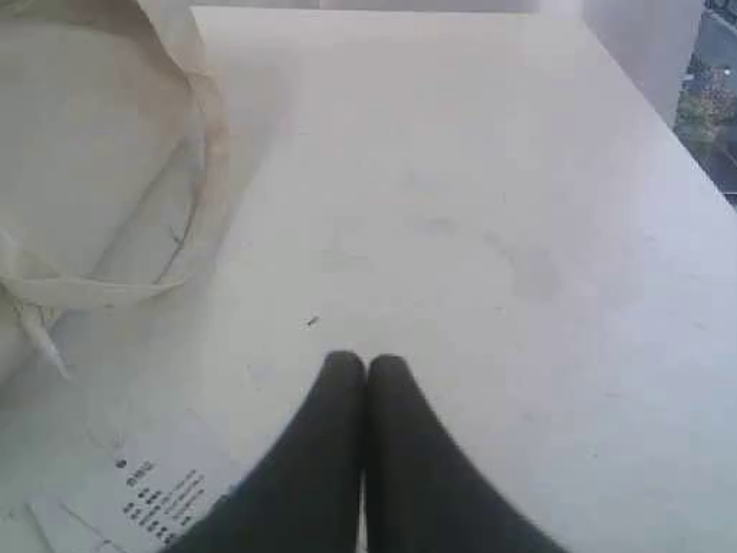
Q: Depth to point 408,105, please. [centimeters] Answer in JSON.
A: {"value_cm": 54.0}
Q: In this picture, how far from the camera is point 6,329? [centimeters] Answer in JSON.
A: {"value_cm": 30.6}
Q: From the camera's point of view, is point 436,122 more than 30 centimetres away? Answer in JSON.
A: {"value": true}
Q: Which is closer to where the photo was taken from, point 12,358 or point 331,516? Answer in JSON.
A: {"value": "point 331,516"}
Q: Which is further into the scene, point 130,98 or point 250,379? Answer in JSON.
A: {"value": "point 130,98"}
